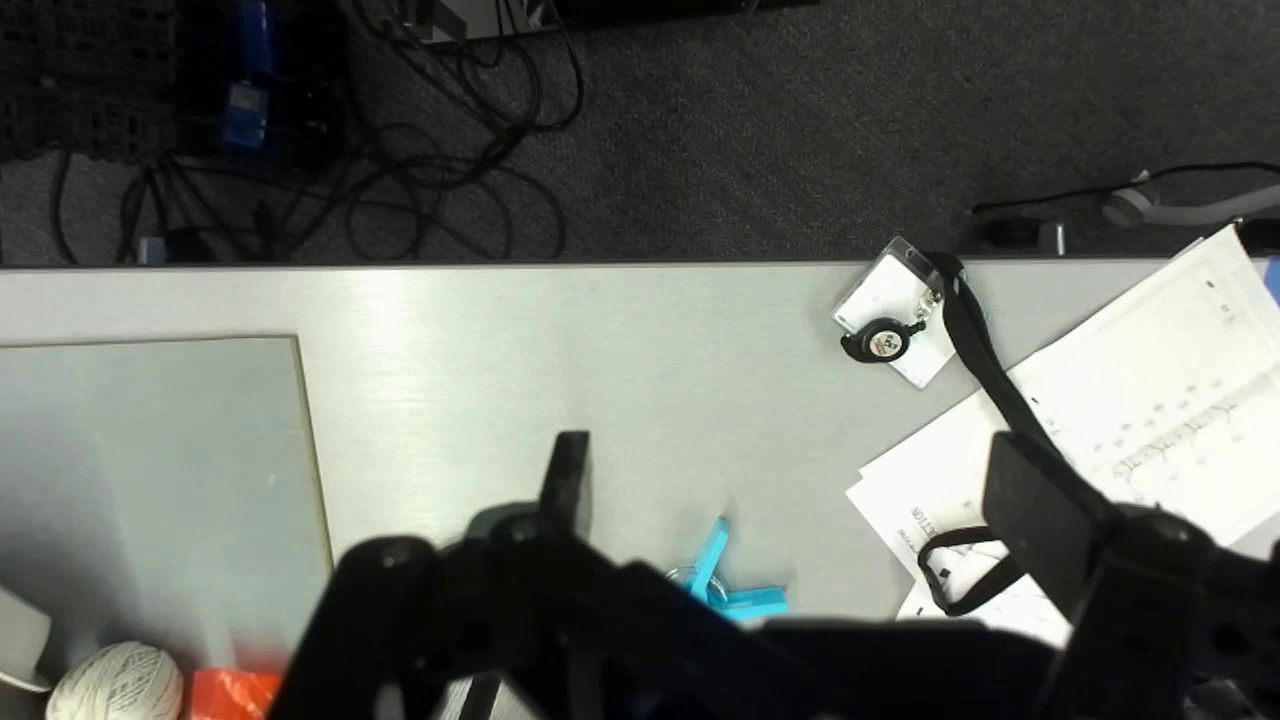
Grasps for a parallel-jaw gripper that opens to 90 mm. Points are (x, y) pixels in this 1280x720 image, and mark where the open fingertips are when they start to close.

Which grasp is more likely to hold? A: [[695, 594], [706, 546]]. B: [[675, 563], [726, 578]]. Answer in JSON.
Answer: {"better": "B", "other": "finger_hits_object"}

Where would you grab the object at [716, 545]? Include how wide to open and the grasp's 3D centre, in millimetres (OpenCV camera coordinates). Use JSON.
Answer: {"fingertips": [[691, 541], [729, 556]], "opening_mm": 31, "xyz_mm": [50, 137, 534]}

